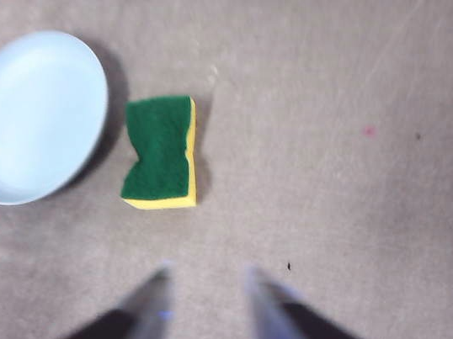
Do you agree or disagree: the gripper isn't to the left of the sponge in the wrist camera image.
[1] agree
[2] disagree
1
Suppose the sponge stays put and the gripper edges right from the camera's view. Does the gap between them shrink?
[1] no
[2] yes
1
